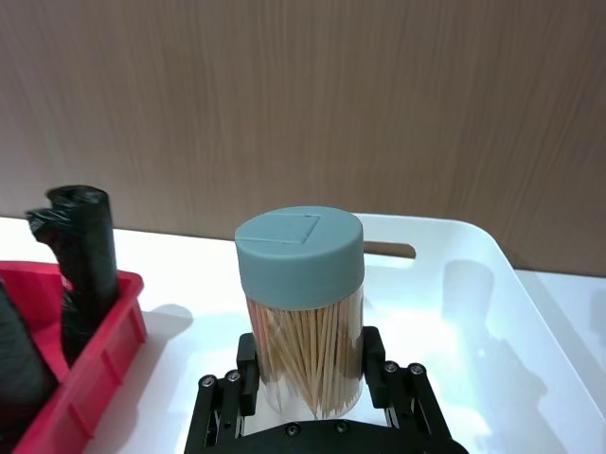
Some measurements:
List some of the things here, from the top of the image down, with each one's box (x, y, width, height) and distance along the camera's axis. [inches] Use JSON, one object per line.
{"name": "black plastic bag roll", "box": [27, 185, 90, 179], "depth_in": 10.8}
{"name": "white plastic tray", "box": [86, 215, 520, 239], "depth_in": 11.4}
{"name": "red plastic basket", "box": [0, 262, 147, 192], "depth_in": 10.3}

